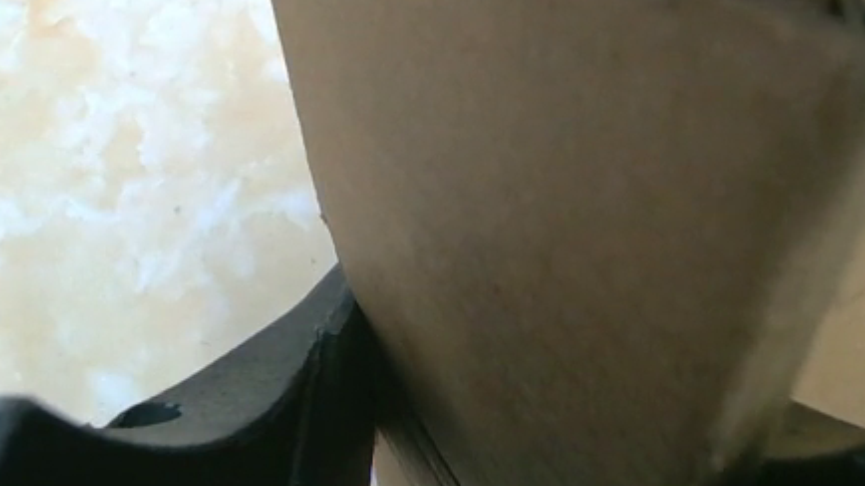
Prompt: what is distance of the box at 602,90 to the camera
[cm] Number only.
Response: 5

